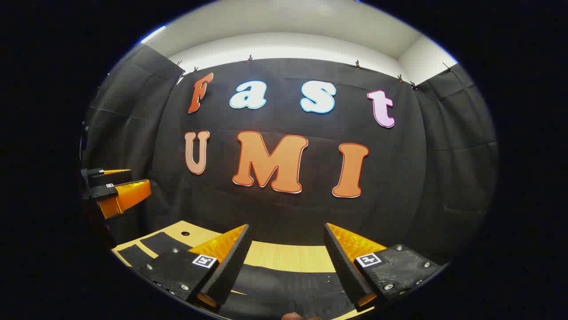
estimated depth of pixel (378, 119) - 66.6 centimetres
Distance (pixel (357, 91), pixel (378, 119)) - 23.4 centimetres
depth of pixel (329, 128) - 67.8 centimetres
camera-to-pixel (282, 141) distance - 68.0 centimetres
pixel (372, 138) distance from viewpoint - 66.0 centimetres
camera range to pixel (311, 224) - 67.3 centimetres
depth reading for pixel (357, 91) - 69.1 centimetres
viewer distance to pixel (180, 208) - 75.5 centimetres
